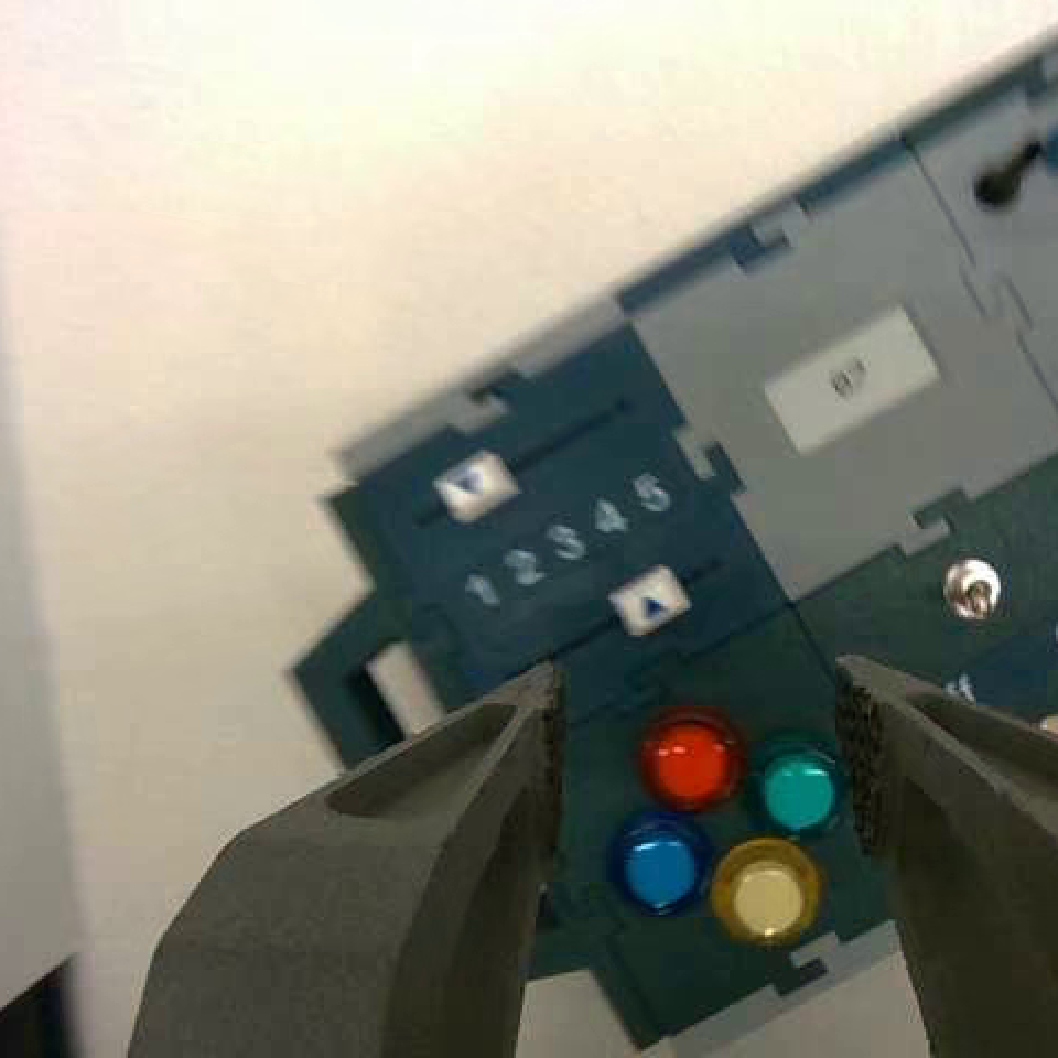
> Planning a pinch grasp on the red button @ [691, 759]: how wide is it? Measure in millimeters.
30 mm
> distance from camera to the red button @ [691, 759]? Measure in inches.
11.2 in
